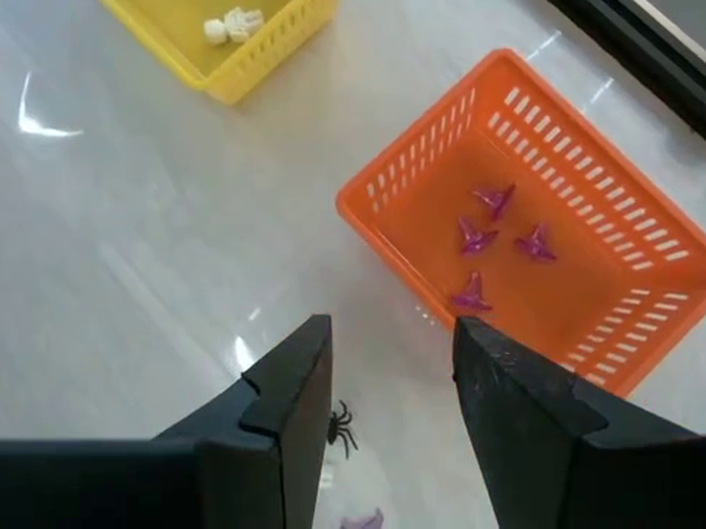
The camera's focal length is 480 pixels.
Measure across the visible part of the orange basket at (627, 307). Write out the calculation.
Actual size ≈ 15.2 cm
Opposite edges: (413, 124), (659, 362)
Size in the image = √((659 − 413)² + (362 − 124)²) = 342 px
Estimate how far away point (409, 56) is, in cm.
28.5
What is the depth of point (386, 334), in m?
0.267
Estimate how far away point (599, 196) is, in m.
0.243
